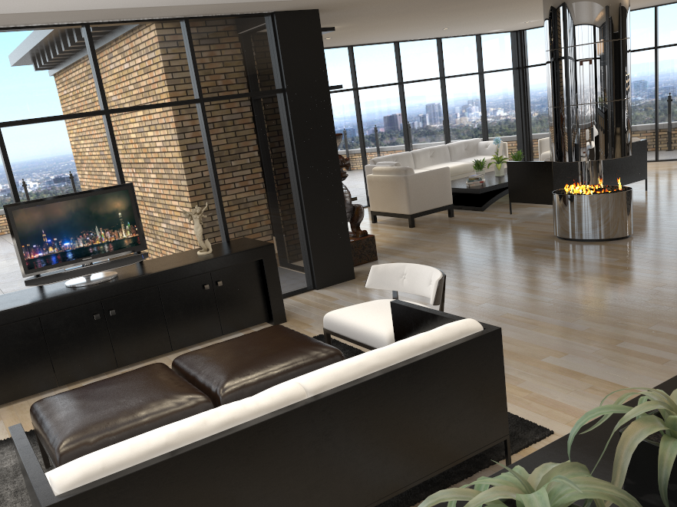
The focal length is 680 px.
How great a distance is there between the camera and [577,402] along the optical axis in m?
3.87

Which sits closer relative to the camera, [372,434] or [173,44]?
[372,434]

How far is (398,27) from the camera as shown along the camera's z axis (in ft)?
32.3

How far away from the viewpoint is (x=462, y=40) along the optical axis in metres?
13.0

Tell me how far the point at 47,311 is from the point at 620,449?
4.75m

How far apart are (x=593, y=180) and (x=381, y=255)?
2562mm

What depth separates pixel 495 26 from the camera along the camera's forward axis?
39.2 feet

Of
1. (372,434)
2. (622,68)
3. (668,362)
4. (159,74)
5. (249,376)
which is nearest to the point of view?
(372,434)

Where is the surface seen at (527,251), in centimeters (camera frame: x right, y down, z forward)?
(210, -2, 750)

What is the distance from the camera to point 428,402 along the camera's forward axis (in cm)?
293

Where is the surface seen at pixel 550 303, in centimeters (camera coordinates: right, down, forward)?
(179, 42, 566)

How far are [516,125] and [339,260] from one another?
26.9 ft

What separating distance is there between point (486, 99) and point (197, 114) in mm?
8500

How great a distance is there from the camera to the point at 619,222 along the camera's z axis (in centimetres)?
736

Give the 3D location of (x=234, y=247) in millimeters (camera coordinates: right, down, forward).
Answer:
(-927, -51, 6082)

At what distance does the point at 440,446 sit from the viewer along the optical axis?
300 centimetres

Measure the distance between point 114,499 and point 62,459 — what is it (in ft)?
3.80

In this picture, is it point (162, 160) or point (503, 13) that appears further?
point (503, 13)

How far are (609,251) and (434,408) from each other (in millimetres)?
4782

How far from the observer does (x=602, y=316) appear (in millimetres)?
5190

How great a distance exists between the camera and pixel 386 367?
112 inches

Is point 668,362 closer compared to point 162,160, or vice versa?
point 668,362

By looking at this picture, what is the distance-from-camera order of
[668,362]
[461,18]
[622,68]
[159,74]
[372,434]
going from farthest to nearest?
[461,18] > [622,68] > [159,74] > [668,362] > [372,434]
